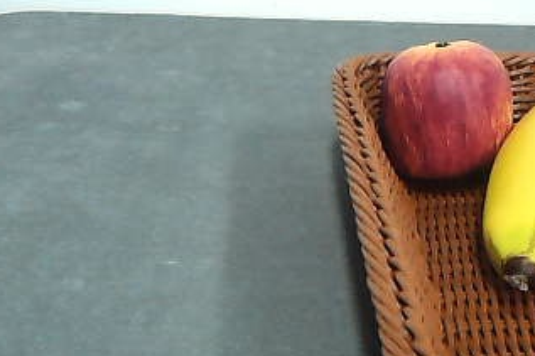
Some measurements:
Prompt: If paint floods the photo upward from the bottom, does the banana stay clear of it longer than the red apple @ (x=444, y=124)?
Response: No.

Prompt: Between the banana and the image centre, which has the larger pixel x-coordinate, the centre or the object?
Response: The object.

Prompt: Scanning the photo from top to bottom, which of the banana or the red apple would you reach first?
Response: The red apple.

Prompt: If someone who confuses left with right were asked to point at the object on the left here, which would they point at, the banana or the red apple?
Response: The banana.

